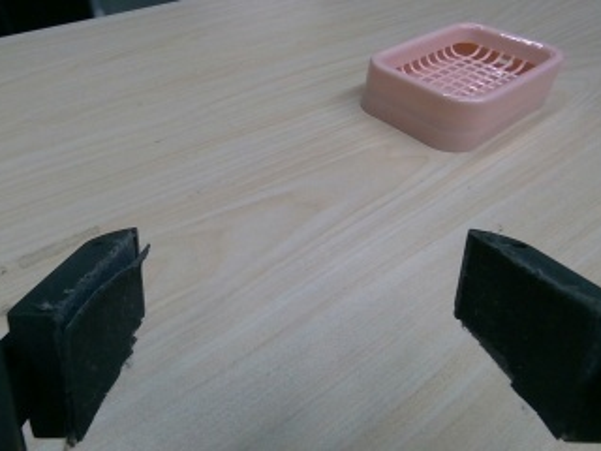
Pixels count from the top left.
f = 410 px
<question>whats closer to the camera the surface at (186, 213) or the surface at (109, 136)</question>
<answer>the surface at (186, 213)</answer>
<question>Measure the surface at (370, 271) to the surface at (168, 98), straight line. Use millimeters.</question>
<answer>202 mm</answer>
<question>If you stretched a string from the surface at (500, 192) straight to the surface at (267, 153), how long would it be (millimeters)?</question>
<answer>136 mm</answer>
<question>Which is nearer in depth, the surface at (267, 153) or the surface at (370, 271)?</question>
<answer>the surface at (370, 271)</answer>
<question>Give me the depth of the surface at (168, 98). Use millimeters.</question>
<answer>295 mm</answer>
<question>So how far away from us is the surface at (500, 192) in this picture (millimeters)?</question>
<answer>239 mm</answer>
<question>If I'm looking through this camera, how far away is the surface at (233, 183) (millimeters)?</question>
<answer>232 mm</answer>
